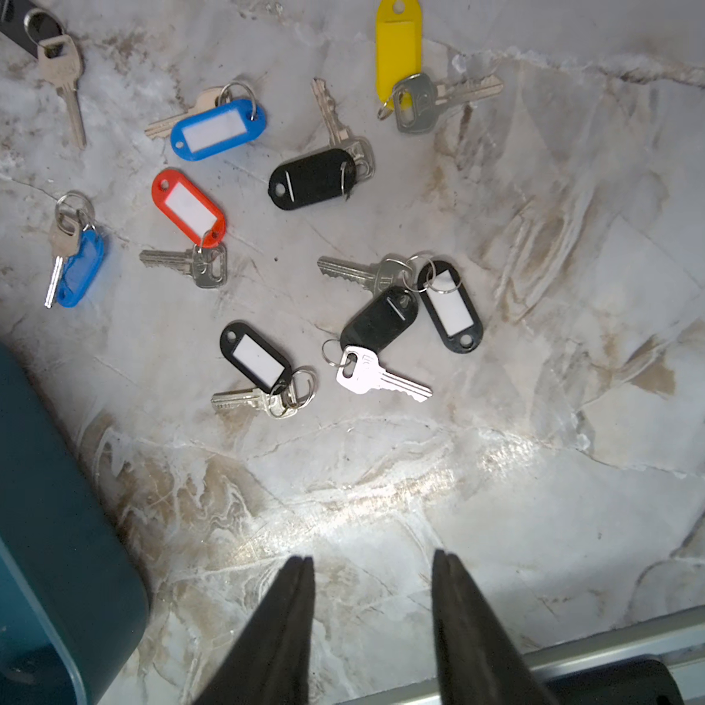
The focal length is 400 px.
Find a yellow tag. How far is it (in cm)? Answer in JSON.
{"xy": [400, 35], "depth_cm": 19.2}
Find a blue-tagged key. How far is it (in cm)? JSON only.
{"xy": [227, 126], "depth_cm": 20.1}
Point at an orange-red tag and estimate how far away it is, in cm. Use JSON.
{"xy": [184, 204], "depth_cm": 21.6}
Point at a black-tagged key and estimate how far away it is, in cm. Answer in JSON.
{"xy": [309, 180], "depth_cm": 20.5}
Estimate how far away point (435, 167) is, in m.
0.200
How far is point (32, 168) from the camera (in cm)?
22.9
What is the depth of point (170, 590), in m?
0.260
